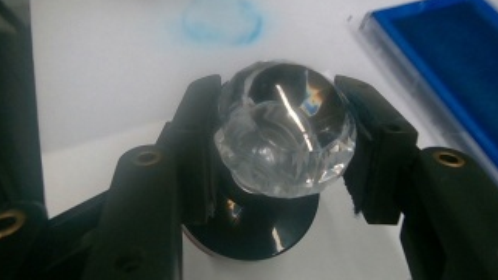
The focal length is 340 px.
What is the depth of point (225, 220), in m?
0.098
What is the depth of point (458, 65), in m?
0.186
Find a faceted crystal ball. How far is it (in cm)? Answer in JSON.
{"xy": [285, 135], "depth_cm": 8.0}
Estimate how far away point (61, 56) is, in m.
0.180
